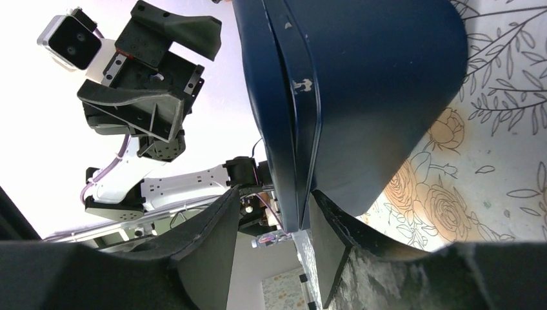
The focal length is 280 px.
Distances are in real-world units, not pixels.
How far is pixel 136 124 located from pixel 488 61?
0.955ft

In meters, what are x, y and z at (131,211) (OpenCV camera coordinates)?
(-0.303, 0.112, 0.583)

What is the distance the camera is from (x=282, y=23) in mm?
94

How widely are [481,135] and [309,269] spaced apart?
30.07 inches

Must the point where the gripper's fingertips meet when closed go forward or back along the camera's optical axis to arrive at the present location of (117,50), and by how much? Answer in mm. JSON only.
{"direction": "forward", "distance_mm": 156}

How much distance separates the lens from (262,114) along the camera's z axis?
10.4cm

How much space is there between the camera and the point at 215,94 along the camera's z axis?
890 mm

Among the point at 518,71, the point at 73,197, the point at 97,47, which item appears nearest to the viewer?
the point at 518,71

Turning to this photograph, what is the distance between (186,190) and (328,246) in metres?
0.58

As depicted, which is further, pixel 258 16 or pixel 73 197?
pixel 73 197

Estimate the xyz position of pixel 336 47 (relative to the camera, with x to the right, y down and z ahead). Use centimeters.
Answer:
(2.0, -3.7, 9.4)

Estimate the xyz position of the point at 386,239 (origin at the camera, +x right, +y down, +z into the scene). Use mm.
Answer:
(31, 23, 78)

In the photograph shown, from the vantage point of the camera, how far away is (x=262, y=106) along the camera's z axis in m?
0.10

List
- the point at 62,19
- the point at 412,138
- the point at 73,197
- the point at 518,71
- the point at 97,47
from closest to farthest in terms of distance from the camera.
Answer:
the point at 518,71, the point at 412,138, the point at 62,19, the point at 97,47, the point at 73,197

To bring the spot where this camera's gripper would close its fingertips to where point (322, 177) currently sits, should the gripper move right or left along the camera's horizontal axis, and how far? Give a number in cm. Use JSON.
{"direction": "right", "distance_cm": 2.4}

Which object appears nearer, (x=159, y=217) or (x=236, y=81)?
(x=236, y=81)

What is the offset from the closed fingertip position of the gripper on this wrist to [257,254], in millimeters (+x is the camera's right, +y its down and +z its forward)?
(-190, 943, 2631)

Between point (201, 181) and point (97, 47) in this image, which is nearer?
point (97, 47)

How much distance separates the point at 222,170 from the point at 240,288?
2201mm

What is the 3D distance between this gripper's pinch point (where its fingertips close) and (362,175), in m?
0.05

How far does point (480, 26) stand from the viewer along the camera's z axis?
84 millimetres

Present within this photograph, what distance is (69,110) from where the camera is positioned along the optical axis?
83.2 centimetres

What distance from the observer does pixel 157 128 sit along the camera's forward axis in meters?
0.29

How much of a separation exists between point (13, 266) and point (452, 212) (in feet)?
0.45

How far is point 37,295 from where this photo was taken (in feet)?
0.10

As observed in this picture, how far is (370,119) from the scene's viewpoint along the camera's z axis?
10.6 centimetres

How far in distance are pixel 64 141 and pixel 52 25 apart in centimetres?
75.1
